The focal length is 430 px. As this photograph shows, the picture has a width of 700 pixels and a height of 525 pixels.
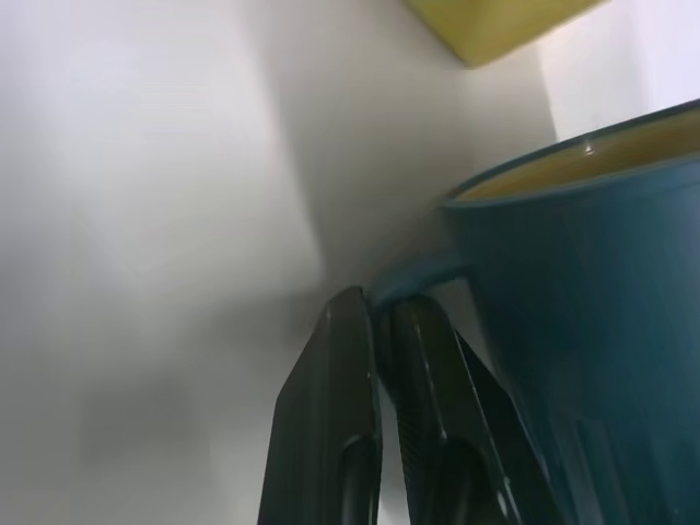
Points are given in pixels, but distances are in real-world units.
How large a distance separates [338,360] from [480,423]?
0.022 metres

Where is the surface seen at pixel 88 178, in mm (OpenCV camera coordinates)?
(-51, -17, 84)

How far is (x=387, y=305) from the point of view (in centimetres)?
8.5

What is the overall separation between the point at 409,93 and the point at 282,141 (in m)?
0.035

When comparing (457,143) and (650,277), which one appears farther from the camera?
(457,143)

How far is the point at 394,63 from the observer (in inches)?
4.15

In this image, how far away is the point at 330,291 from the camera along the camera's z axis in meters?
0.099

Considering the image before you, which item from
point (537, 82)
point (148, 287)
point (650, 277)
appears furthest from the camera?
point (537, 82)

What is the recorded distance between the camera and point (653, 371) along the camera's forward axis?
6.4 centimetres

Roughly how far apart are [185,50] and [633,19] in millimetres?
134

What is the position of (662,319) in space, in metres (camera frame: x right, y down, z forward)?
(0.046, 0.008, 0.062)

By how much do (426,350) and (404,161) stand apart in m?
0.054

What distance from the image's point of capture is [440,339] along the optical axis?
2.86 inches

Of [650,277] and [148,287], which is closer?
[650,277]

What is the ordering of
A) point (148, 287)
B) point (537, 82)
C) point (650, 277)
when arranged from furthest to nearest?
point (537, 82) → point (148, 287) → point (650, 277)

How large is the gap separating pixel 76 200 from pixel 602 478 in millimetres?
108

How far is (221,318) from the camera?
0.091 metres

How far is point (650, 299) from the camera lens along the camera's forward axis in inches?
2.45

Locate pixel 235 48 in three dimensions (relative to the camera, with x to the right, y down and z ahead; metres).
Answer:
(-0.025, -0.047, 0.093)

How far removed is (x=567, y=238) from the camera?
0.065 metres

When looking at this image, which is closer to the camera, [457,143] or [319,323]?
[319,323]

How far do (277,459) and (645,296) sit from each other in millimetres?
58

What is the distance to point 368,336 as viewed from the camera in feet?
0.233
